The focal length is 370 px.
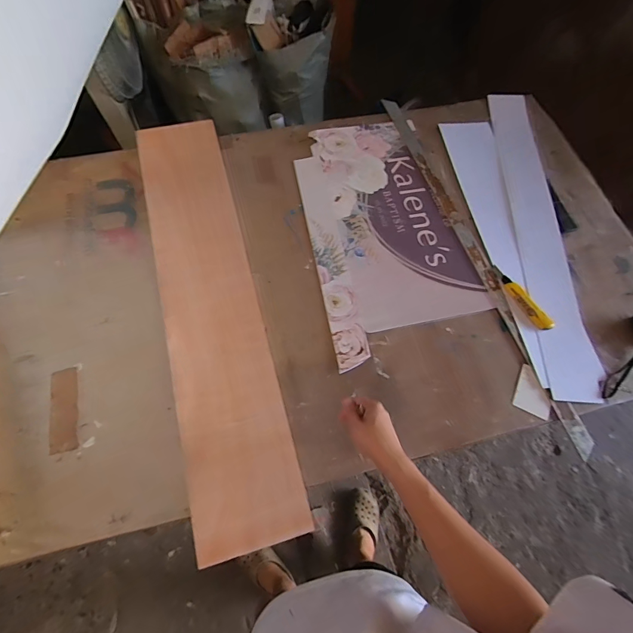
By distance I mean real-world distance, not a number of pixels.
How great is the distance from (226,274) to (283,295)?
0.456 ft

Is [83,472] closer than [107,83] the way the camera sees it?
Yes

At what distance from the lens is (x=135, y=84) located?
1273 mm

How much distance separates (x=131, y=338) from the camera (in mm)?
785

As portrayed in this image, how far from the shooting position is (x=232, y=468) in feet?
2.179

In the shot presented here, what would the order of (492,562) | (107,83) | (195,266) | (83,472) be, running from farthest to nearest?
(107,83) → (195,266) → (83,472) → (492,562)

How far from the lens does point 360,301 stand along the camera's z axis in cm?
81.7

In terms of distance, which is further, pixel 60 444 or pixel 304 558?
pixel 304 558

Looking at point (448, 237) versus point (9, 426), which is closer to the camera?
point (9, 426)

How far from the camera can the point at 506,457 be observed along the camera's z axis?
56.44 inches

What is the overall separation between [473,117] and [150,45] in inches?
44.75

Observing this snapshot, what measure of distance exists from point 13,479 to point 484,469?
4.704ft

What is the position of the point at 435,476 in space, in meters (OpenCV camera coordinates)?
(0.456, 0.614, 1.418)

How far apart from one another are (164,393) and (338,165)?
701mm

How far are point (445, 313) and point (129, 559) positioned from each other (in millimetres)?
1295

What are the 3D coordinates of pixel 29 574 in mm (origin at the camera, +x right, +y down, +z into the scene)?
(-935, 842, 1206)

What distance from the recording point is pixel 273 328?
79.4 cm

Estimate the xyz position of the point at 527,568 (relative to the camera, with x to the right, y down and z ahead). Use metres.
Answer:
(0.748, 0.892, 1.312)

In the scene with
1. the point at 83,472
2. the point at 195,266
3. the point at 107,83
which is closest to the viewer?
the point at 83,472

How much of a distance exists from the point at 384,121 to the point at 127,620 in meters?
1.723

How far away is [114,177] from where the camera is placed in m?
0.952

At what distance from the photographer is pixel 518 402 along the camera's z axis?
0.742m

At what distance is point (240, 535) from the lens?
0.612 metres
